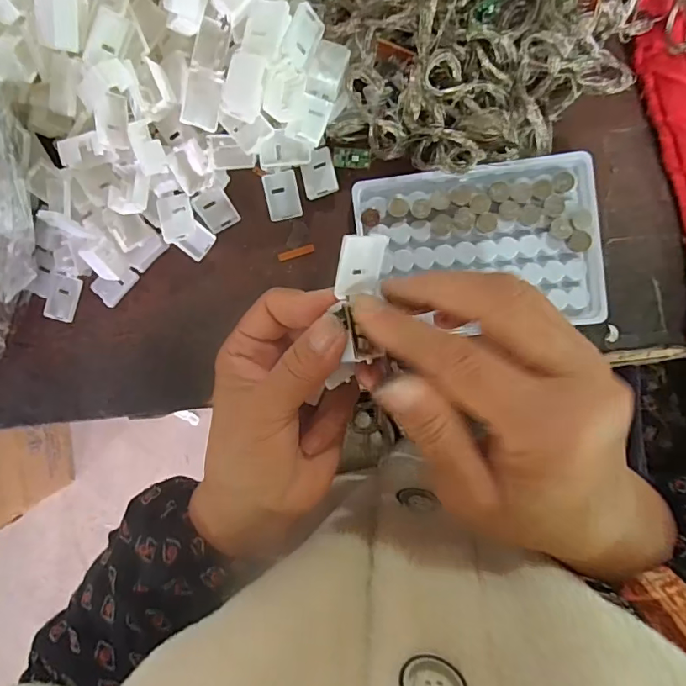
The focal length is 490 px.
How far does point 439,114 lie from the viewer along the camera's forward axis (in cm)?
26.5

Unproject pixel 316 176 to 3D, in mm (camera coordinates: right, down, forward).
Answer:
(-17, -99, 283)

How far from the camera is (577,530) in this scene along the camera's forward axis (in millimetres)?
194

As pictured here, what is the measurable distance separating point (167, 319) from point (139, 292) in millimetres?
25

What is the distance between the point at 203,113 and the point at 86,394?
18.5cm

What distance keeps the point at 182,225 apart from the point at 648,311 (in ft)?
0.88

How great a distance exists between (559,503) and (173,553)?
0.571 ft

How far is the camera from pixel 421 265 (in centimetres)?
28.7

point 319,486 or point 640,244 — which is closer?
point 319,486

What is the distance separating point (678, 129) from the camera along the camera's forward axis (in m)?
0.29

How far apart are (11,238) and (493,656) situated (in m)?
0.30

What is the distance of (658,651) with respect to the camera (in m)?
0.19

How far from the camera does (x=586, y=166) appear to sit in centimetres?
28.0

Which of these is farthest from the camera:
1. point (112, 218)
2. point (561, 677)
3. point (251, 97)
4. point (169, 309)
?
point (169, 309)

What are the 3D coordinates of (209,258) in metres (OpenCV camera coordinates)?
(-0.083, -0.052, 0.290)

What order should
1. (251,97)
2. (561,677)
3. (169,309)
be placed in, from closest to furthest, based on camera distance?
(561,677)
(251,97)
(169,309)

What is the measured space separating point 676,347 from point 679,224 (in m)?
0.07

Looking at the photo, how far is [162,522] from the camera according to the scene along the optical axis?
245mm

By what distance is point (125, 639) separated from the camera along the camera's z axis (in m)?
0.24

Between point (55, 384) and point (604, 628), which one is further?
point (55, 384)

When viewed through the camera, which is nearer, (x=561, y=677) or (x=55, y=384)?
(x=561, y=677)

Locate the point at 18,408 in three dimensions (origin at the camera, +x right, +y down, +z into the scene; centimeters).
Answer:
(-21.1, 4.2, 29.5)

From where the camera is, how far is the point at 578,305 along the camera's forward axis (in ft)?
0.94
